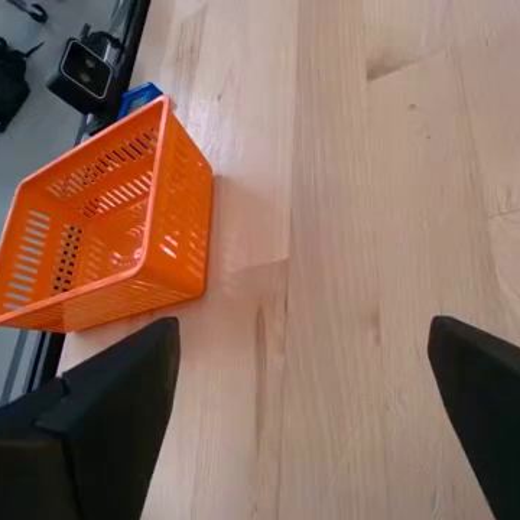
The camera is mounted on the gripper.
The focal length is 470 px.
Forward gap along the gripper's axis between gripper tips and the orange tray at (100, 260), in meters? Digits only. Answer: 0.21
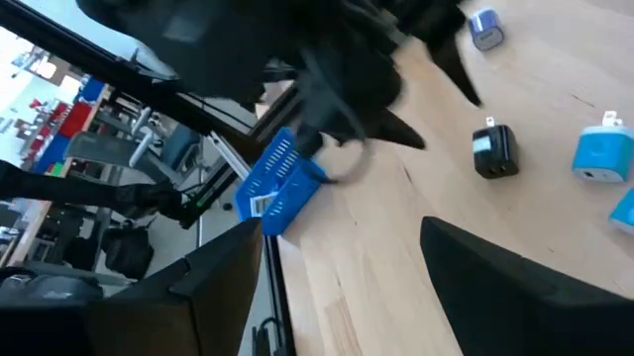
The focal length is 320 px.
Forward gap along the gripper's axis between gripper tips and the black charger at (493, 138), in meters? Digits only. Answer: 0.19
